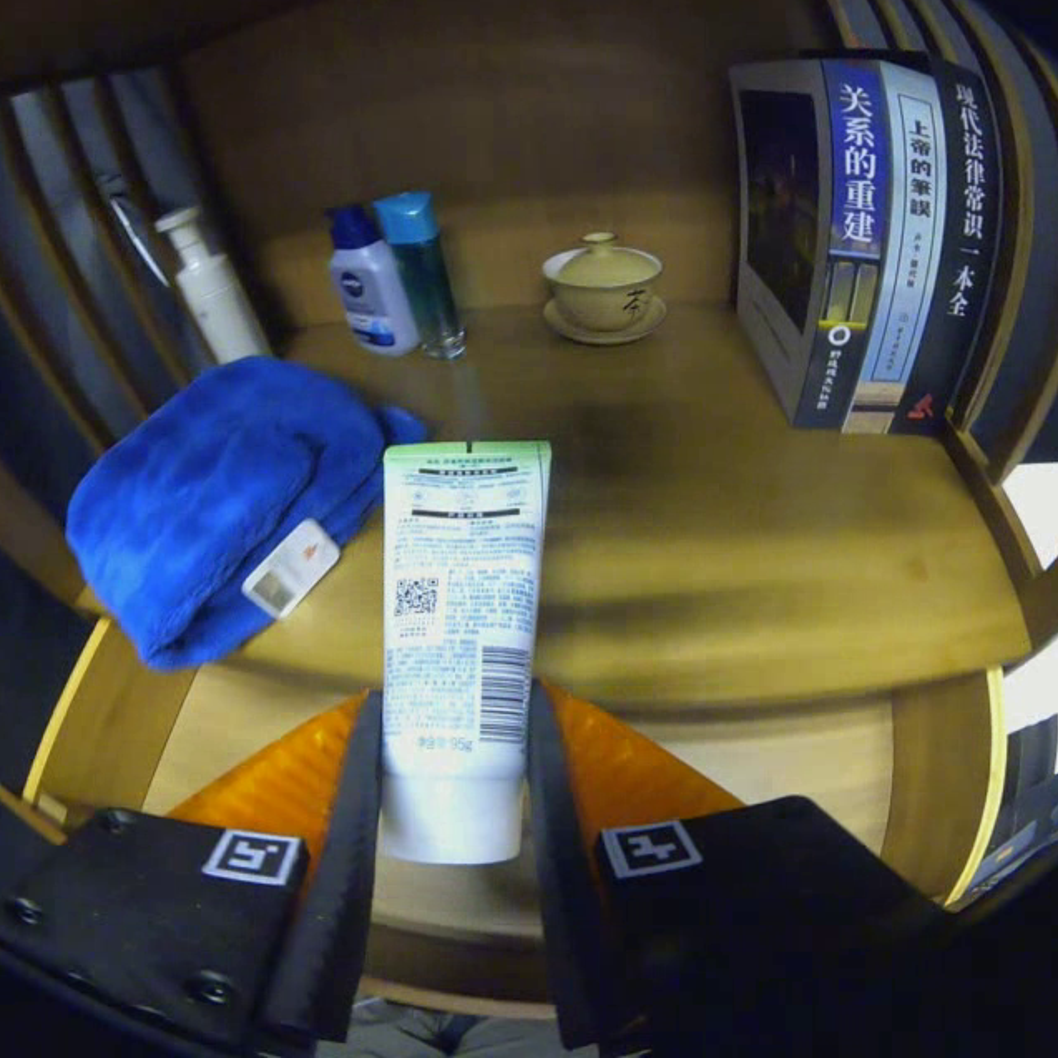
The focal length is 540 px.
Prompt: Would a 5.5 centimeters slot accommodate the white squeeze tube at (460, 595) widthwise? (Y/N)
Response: Y

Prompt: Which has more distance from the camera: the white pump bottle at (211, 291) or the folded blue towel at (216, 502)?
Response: white pump bottle

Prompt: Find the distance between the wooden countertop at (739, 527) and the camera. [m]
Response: 0.239

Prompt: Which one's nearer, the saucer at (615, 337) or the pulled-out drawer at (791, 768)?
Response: pulled-out drawer

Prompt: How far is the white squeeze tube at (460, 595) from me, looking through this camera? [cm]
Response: 12.1

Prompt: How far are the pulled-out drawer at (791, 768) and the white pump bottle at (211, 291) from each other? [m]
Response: 0.550

